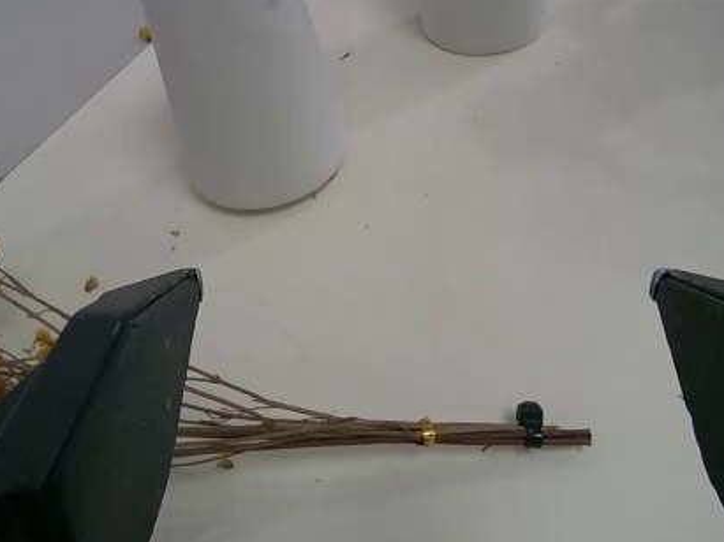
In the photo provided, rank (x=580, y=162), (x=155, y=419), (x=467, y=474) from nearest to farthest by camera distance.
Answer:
(x=155, y=419) < (x=467, y=474) < (x=580, y=162)

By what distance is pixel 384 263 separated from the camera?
29.8 centimetres

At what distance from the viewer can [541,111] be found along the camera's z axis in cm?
34.8

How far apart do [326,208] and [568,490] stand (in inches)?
6.41

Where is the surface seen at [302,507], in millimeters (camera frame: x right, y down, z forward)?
(-20, 78, 232)

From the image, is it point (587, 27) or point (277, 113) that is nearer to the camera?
point (277, 113)

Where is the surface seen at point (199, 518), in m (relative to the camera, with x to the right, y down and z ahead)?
(-0.054, 0.082, 0.234)

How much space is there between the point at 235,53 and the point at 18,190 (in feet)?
0.546

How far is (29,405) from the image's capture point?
0.067 meters

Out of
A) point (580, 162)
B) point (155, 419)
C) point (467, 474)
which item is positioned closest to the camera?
point (155, 419)

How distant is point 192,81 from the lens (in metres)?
0.276

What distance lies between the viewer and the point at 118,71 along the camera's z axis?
1.391ft

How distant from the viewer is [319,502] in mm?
233

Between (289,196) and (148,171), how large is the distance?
0.086 m

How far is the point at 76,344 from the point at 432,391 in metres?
0.192

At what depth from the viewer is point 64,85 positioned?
1.390 feet

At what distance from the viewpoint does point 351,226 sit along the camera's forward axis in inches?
12.38

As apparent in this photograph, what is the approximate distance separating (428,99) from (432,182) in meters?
0.065

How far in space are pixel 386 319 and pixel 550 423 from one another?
0.074 meters

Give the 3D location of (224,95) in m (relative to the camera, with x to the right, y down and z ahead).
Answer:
(-0.056, -0.072, 0.281)

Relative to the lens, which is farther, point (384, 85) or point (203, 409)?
point (384, 85)

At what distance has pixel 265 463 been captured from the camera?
244mm
